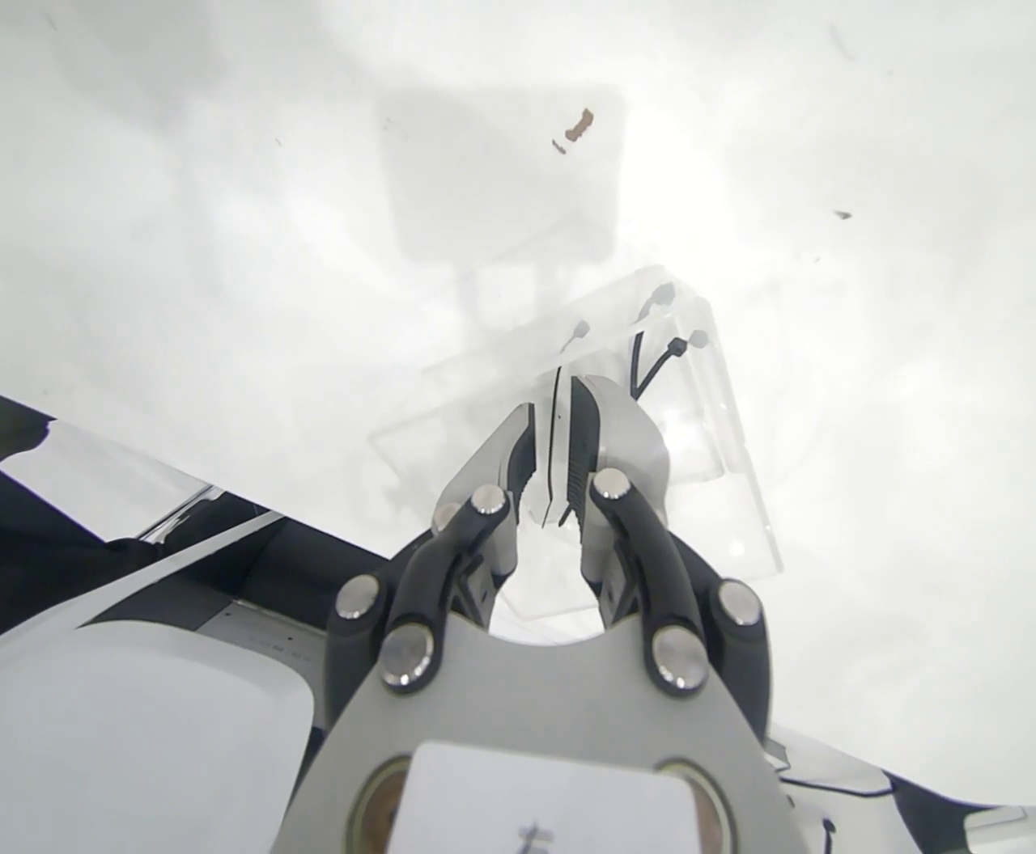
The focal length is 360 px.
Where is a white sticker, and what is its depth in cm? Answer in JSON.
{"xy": [465, 799], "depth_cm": 4.4}
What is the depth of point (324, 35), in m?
0.089
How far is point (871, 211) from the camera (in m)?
0.096
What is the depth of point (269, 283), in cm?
12.1
